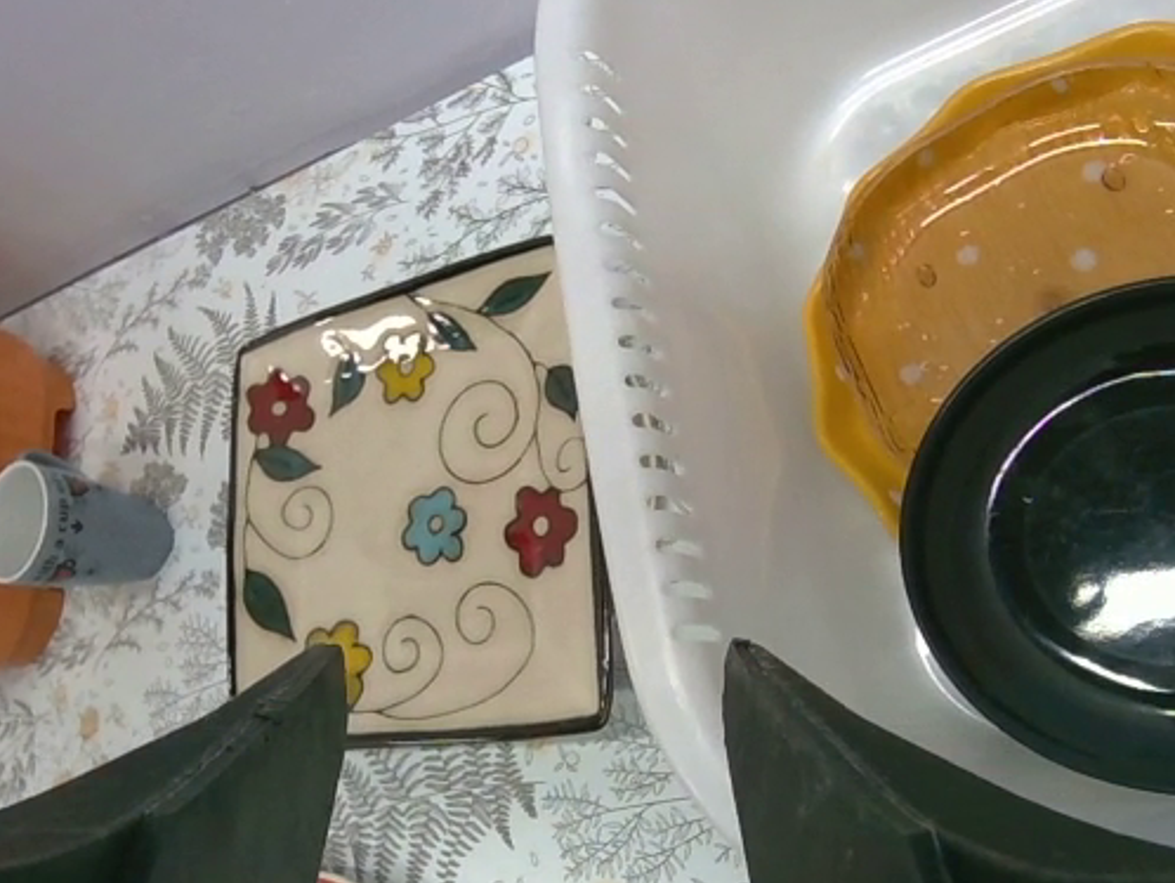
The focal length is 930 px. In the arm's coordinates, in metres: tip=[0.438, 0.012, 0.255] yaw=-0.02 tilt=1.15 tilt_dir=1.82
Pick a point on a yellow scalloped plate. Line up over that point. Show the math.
Yellow scalloped plate: at (1015, 204)
Spot straight below the gripper: (866, 701)
Gap right in the picture ≈ 0.070 m
Gap up in the picture ≈ 0.174 m
Picture right, in the arm's axes = (cos(yaw), sin(yaw)) = (cos(-0.02), sin(-0.02)) = (1.000, -0.020)
Picture up, in the arm's axes = (-sin(yaw), cos(yaw)) = (0.020, 1.000)
Move = gap right × picture right + gap up × picture up = 0.070 × (1.000, -0.020) + 0.174 × (0.020, 1.000) = (0.073, 0.173) m
Goal = tip + move = (0.438, 0.012) + (0.073, 0.173) = (0.511, 0.185) m
Length of the move = √(0.073² + 0.173²) = 0.188 m
Lined up already (within 0.02 m)? 0.188 ≥ 0.02, so no
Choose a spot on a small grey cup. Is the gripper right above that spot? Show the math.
Small grey cup: at (60, 532)
Spot straight below the gripper: (866, 701)
Gap right in the picture ≈ -0.396 m
Gap up in the picture ≈ 0.093 m
Picture right, in the arm's axes = (cos(yaw), sin(yaw)) = (cos(-0.02), sin(-0.02)) = (1.000, -0.020)
Picture up, in the arm's axes = (-sin(yaw), cos(yaw)) = (0.020, 1.000)
Move = gap right × picture right + gap up × picture up = -0.396 × (1.000, -0.020) + 0.093 × (0.020, 1.000) = (-0.394, 0.101) m
Goal = tip + move = (0.438, 0.012) + (-0.394, 0.101) = (0.044, 0.113) m
Length of the move = √((-0.394)² + 0.101²) = 0.407 m
Lined up (within 0.02 m)? 0.407 ≥ 0.02, so no
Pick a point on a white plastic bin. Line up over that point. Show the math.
White plastic bin: at (732, 322)
Spot straight below the gripper: (866, 701)
Gap right in the picture ≈ -0.023 m
Gap up in the picture ≈ 0.131 m
Picture right, in the arm's axes = (cos(yaw), sin(yaw)) = (cos(-0.02), sin(-0.02)) = (1.000, -0.020)
Picture up, in the arm's axes = (-sin(yaw), cos(yaw)) = (0.020, 1.000)
Move = gap right × picture right + gap up × picture up = -0.023 × (1.000, -0.020) + 0.131 × (0.020, 1.000) = (-0.020, 0.131) m
Goal = tip + move = (0.438, 0.012) + (-0.020, 0.131) = (0.418, 0.143) m
Length of the move = √((-0.020)² + 0.131²) = 0.133 m
Lined up already (within 0.02 m)? 0.133 ≥ 0.02, so no
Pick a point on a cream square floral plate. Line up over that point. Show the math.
Cream square floral plate: at (414, 537)
Spot straight below the gripper: (866, 701)
Gap right in the picture ≈ -0.187 m
Gap up in the picture ≈ 0.076 m
Picture right, in the arm's axes = (cos(yaw), sin(yaw)) = (cos(-0.02), sin(-0.02)) = (1.000, -0.020)
Picture up, in the arm's axes = (-sin(yaw), cos(yaw)) = (0.020, 1.000)
Move = gap right × picture right + gap up × picture up = -0.187 × (1.000, -0.020) + 0.076 × (0.020, 1.000) = (-0.185, 0.080) m
Goal = tip + move = (0.438, 0.012) + (-0.185, 0.080) = (0.253, 0.092) m
Length of the move = √((-0.185)² + 0.080²) = 0.202 m
Lined up already (within 0.02 m)? 0.202 ≥ 0.02, so no
